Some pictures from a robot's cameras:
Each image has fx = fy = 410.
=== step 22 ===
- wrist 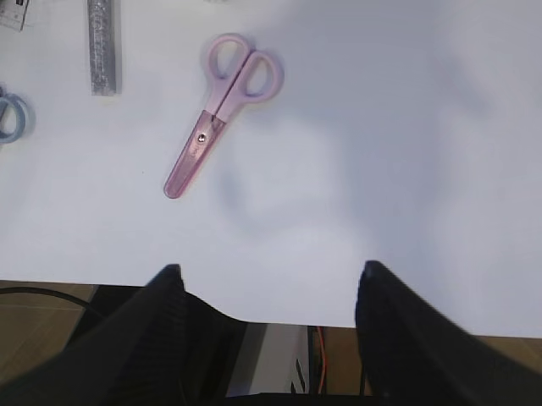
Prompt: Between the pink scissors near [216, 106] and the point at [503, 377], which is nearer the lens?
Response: the point at [503, 377]

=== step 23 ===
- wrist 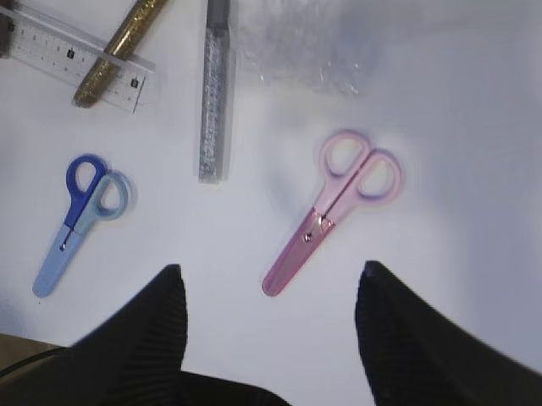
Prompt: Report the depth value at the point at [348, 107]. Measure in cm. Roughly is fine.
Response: 26cm

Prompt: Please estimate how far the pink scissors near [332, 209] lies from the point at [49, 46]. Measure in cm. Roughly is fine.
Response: 22cm

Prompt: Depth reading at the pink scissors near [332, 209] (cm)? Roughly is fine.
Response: 26cm

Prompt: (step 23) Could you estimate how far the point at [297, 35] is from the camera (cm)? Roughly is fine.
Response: 26cm

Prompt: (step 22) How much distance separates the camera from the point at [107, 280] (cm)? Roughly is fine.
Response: 32cm

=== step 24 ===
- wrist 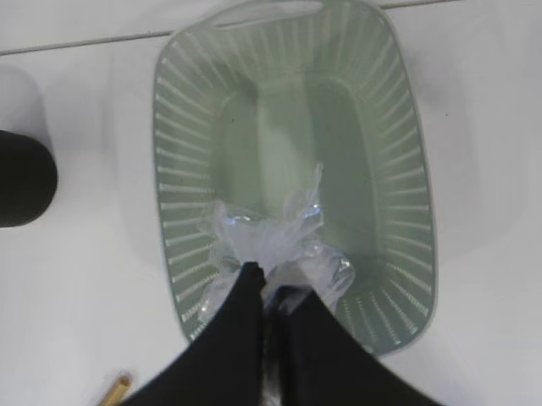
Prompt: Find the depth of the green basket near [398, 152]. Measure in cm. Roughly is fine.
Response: 27cm

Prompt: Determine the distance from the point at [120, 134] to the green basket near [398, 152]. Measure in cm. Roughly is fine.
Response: 22cm

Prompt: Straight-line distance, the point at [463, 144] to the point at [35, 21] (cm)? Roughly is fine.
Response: 37cm

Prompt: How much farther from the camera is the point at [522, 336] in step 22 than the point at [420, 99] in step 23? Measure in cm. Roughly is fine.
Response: 4cm

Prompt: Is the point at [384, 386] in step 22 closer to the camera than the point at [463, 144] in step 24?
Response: yes

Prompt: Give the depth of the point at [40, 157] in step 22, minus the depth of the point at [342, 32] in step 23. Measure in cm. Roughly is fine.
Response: 6cm

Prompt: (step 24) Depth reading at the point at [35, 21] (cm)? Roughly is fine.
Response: 37cm

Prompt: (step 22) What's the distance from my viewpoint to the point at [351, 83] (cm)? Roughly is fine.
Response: 28cm

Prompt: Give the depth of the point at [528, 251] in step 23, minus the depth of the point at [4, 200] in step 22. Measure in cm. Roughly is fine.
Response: -8cm

